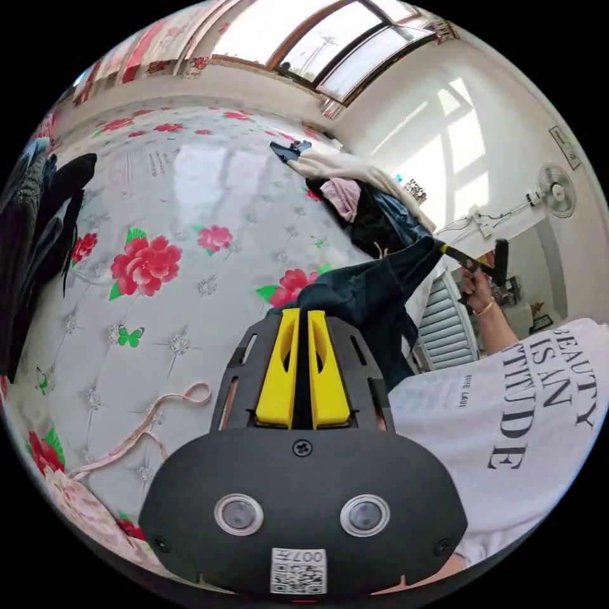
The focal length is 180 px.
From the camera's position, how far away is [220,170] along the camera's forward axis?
0.450 meters

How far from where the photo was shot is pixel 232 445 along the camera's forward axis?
1.78 inches

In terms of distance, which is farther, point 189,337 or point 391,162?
point 391,162

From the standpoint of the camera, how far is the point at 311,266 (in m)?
0.494

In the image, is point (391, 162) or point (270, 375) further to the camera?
point (391, 162)

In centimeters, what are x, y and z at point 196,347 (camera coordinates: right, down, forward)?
(-19.3, 6.5, 27.3)

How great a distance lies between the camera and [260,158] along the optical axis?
590mm

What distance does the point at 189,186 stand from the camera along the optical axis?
0.368 meters

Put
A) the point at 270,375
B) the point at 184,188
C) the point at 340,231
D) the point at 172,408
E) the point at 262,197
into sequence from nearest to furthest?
1. the point at 270,375
2. the point at 172,408
3. the point at 184,188
4. the point at 262,197
5. the point at 340,231

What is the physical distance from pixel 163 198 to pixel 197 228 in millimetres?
153

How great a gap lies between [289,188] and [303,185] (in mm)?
104

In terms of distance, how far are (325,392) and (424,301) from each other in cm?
111.3

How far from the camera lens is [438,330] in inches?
73.24

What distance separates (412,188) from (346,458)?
210.0 centimetres

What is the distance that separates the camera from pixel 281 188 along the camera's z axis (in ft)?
1.868

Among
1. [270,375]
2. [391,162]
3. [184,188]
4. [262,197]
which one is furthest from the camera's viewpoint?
[391,162]

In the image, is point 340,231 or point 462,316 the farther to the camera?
point 462,316

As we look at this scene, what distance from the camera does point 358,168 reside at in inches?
25.05

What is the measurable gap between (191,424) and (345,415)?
298 mm

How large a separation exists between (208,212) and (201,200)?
0.174 feet

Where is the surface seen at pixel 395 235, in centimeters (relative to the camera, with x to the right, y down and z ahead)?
(41.1, -34.6, 72.2)

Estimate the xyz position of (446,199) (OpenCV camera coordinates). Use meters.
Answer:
(1.394, -1.095, 1.231)

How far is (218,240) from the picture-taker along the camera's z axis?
0.367 meters
